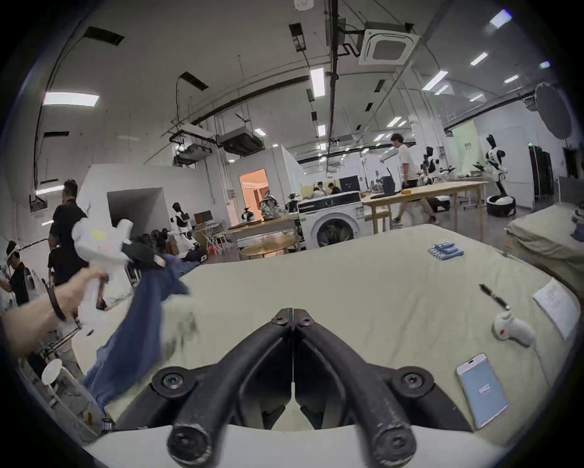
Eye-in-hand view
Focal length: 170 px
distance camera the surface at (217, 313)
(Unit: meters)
0.57 m
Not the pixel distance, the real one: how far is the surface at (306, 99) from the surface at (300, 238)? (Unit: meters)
7.25 m
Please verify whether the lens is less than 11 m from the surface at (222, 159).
yep
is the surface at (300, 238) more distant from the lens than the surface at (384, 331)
yep
